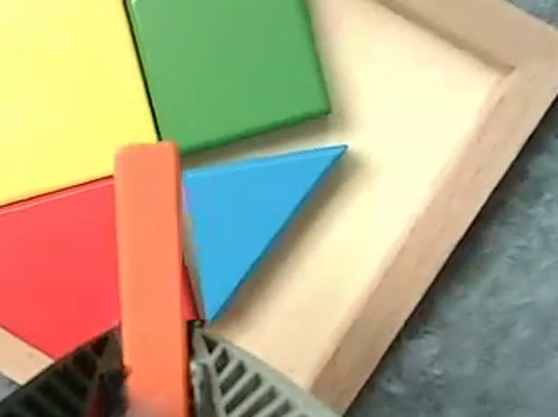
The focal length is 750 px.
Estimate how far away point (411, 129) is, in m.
0.156
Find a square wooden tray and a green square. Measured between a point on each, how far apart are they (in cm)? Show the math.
Square wooden tray: pixel (514, 91), depth ≈ 14.7 cm
Green square: pixel (230, 45), depth ≈ 15.3 cm
Offset in the image plane ≈ 5.6 cm
Depth offset = 15.3 - 14.7 = 0.6 cm
Total distance = sqrt(offset in the image plane^2 + depth offset^2) = sqrt(5.6^2 + 0.6^2) = 5.6 cm
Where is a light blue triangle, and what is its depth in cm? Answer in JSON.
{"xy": [249, 197], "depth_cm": 15.6}
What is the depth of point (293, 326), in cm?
16.4
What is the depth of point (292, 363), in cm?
16.5
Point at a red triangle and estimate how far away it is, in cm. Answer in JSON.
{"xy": [25, 273], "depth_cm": 16.6}
